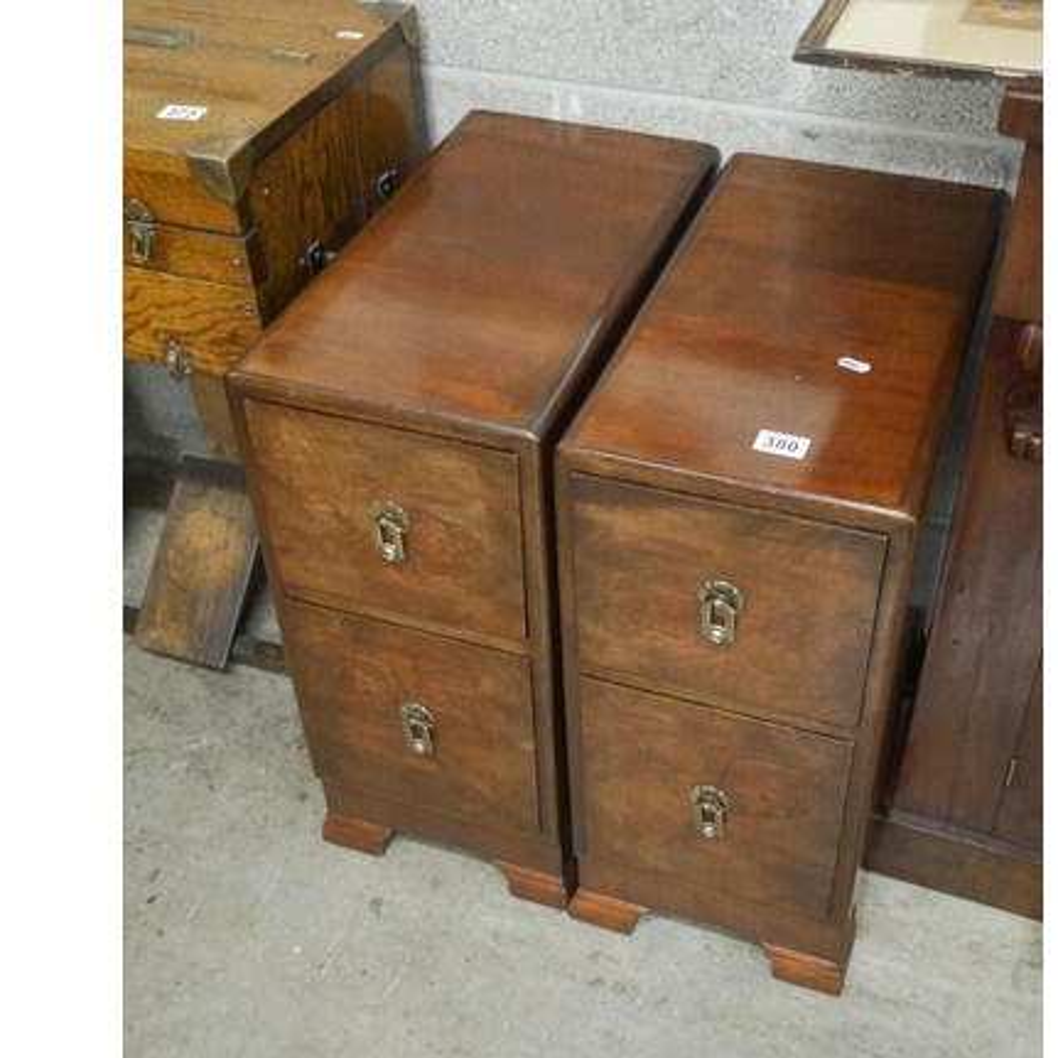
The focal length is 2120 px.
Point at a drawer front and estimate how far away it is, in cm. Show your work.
Location: (747, 627)
Edge pixels: (575, 551), (870, 646)
Apparent size = √((870 − 575)² + (646 − 551)²) = 310 px
True size ≈ 27.1 cm
Depth = focal length × true size / apparent size = 2120 × 27.1 / 310 = 185.3 cm
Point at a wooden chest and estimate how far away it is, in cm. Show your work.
Location: (762, 546)
Edge pixels: (688, 914), (835, 170)
Apparent size = √((835 − 688)² + (914 − 170)²) = 758 px
True size ≈ 68.2 cm
Depth = focal length × true size / apparent size = 2120 × 68.2 / 758 = 190.7 cm
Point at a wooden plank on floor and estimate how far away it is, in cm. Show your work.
Location: (200, 565)
Edge pixels: (182, 659), (219, 462)
Apparent size = √((219 − 182)² + (659 − 462)²) = 200 px
True size ≈ 24.2 cm
Depth = focal length × true size / apparent size = 2120 × 24.2 / 200 = 256.5 cm
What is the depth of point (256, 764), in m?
2.42
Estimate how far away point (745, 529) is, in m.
1.80
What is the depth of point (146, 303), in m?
2.13
